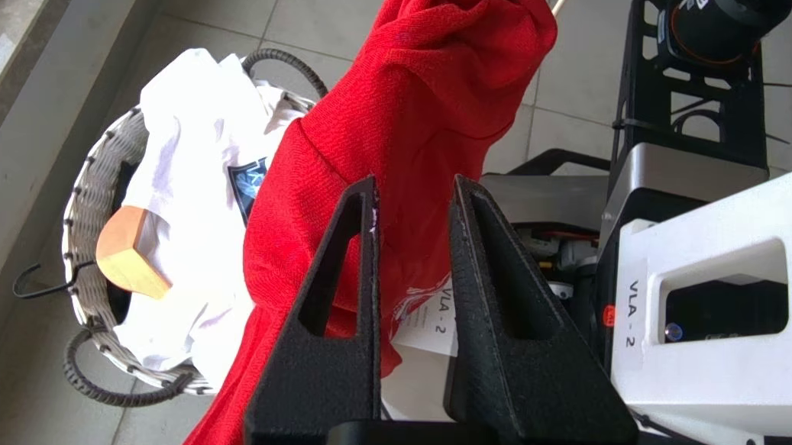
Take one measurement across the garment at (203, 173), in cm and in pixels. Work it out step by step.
True size ≈ 38.3 cm
Edge pixels: (151, 369), (235, 56)
Size in the image = √((235 - 151)² + (369 - 56)²) = 324 px
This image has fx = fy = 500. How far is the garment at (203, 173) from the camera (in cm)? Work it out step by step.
Depth = focal length · true size / size in the image = 500 · 38.3 / 324 = 59.1 cm
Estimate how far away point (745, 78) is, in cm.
55.7
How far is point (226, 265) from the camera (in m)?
0.564
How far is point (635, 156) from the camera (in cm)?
51.3
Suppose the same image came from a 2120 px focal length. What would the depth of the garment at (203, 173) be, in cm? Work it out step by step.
Depth = focal length · true size / size in the image = 2120 · 38.3 / 324 = 250.6 cm
